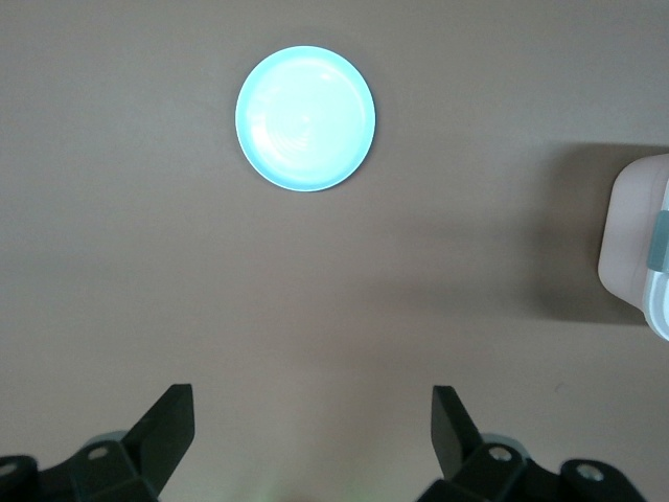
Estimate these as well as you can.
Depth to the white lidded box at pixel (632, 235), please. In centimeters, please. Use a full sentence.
The distance between the camera and the white lidded box at pixel (632, 235) comes out to 49.5 cm.
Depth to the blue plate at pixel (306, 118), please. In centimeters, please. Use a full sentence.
The distance between the camera and the blue plate at pixel (306, 118) comes out to 54.9 cm.
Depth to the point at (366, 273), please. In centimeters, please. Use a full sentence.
The distance between the camera and the point at (366, 273) comes out to 59.5 cm.
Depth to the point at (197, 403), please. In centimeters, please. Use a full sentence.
The distance between the camera and the point at (197, 403) comes out to 64.1 cm.
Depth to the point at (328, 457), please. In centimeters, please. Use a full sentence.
The distance between the camera and the point at (328, 457) comes out to 65.8 cm.
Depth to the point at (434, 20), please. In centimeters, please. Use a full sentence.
The distance between the camera and the point at (434, 20) comes out to 52.6 cm.
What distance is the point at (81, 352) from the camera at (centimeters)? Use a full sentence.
The depth of the point at (81, 352) is 62.6 cm.
